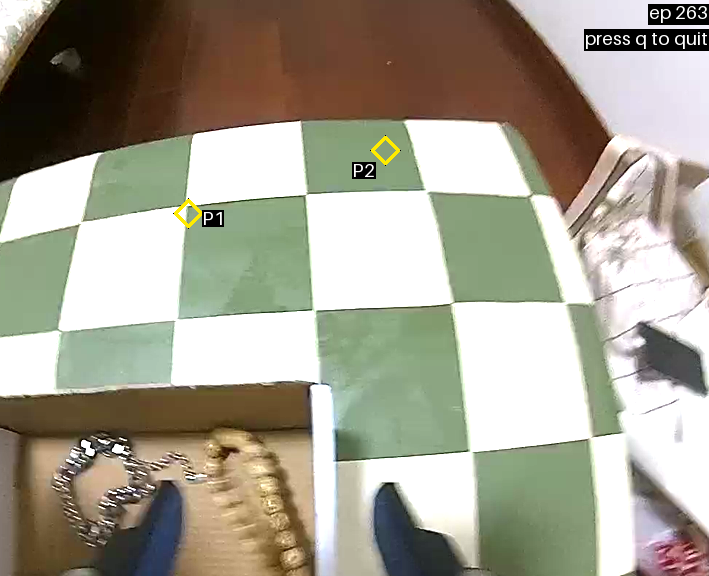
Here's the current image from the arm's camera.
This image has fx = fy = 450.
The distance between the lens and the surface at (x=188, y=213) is 26cm.
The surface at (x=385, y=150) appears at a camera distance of 30cm.
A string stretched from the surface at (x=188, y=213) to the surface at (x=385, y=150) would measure 13cm.
